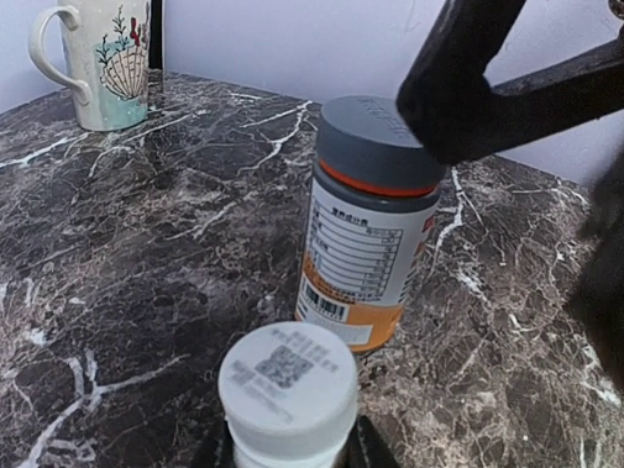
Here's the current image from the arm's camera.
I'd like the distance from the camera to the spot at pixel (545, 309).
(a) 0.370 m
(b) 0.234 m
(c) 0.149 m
b

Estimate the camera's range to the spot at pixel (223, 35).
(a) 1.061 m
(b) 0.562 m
b

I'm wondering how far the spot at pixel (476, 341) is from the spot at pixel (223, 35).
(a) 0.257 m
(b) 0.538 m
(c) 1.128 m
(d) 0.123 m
b

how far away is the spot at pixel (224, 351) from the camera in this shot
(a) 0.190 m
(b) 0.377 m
a

